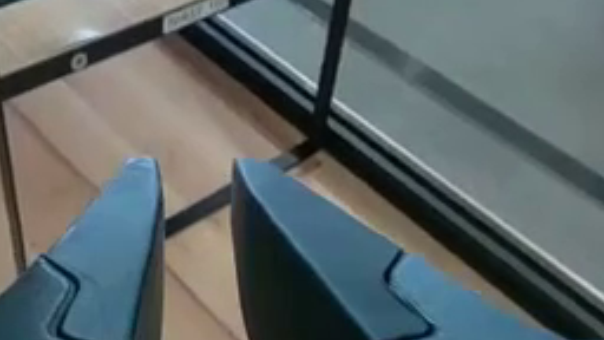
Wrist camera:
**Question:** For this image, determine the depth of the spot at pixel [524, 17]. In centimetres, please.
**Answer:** 218.8 cm

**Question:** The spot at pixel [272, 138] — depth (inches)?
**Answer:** 18.9 in

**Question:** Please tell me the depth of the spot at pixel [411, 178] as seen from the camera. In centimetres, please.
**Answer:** 45.3 cm

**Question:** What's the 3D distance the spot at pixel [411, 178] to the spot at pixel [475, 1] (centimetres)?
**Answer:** 187.3 cm

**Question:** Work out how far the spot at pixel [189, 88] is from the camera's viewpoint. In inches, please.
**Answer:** 19.8 in

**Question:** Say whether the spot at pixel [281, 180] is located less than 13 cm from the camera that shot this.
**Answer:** yes

